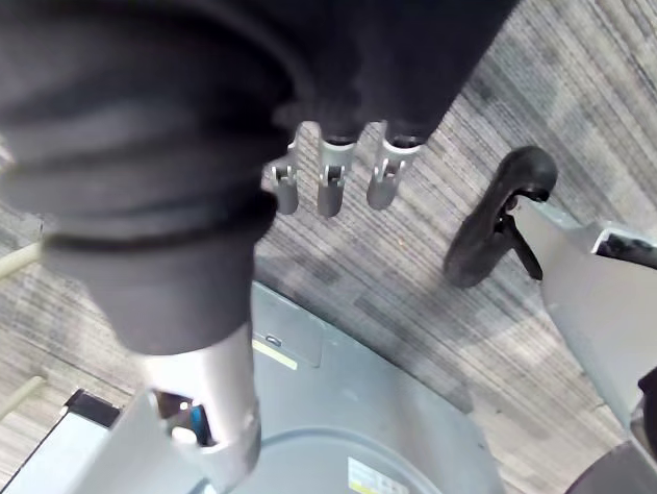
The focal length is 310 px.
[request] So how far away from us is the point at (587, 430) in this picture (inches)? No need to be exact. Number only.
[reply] 26
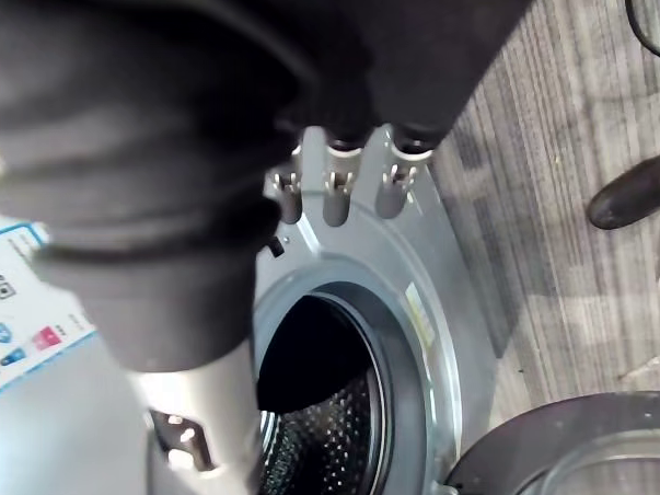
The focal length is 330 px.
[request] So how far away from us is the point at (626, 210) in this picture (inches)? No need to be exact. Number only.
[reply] 19
